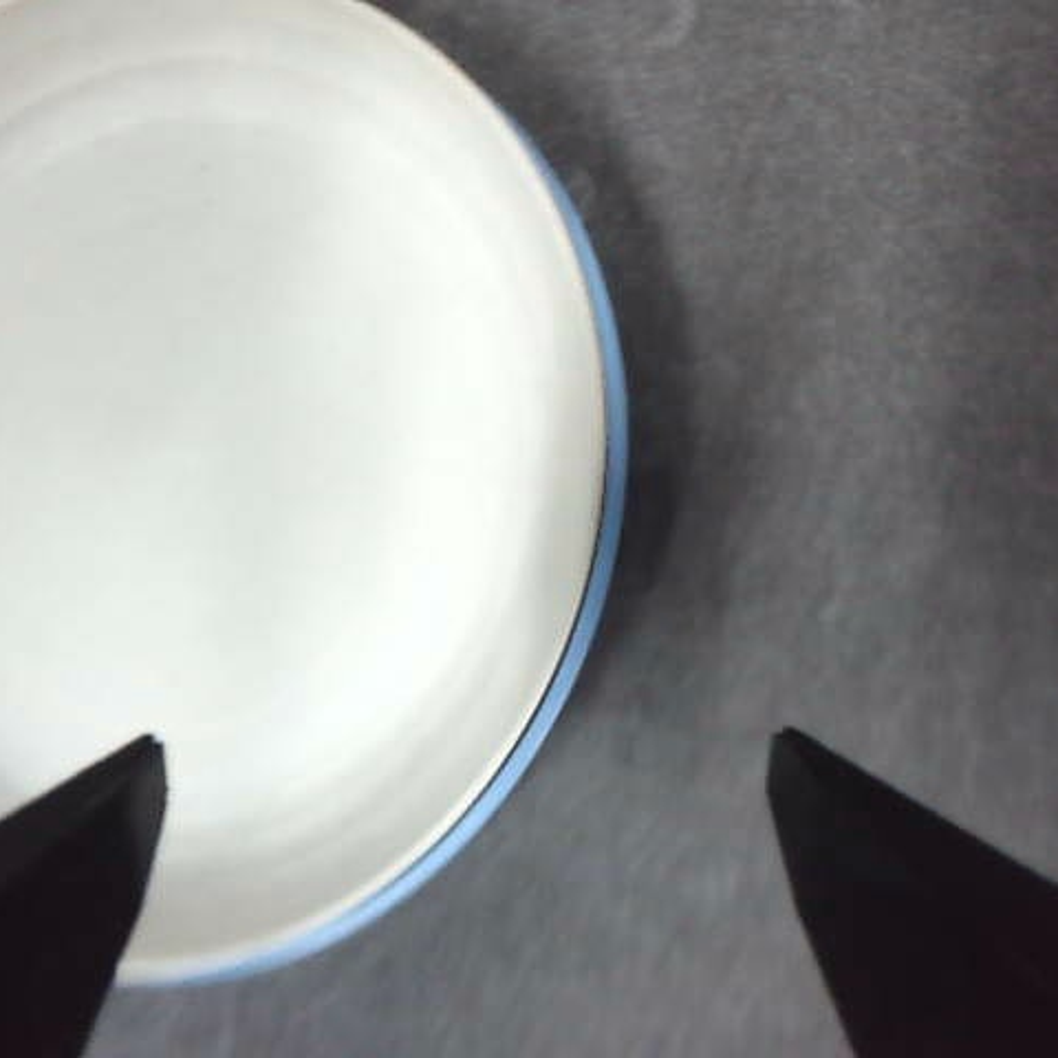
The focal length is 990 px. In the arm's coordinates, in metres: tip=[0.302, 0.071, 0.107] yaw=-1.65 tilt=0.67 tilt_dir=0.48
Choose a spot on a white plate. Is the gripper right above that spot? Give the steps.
White plate: pixel (164, 472)
Spot straight below the gripper: (624, 745)
Gap right in the picture ≈ -0.104 m
Gap up in the picture ≈ 0.060 m
Picture right, in the arm's axes = (cos(yaw), sin(yaw)) = (cos(-1.65), sin(-1.65)) = (-0.079, -0.997)
Picture up, in the arm's axes = (-sin(yaw), cos(yaw)) = (0.997, -0.079)
Move = gap right · picture right + gap up · picture up = -0.104 · (-0.079, -0.997) + 0.060 · (0.997, -0.079) = (0.068, 0.099) m
Goal = tip + move = (0.302, 0.071) + (0.068, 0.099) = (0.370, 0.170) m
Length of the move = √(0.068² + 0.099²) = 0.120 m
Lined up (within 0.02 m)? 0.120 ≥ 0.02, so no
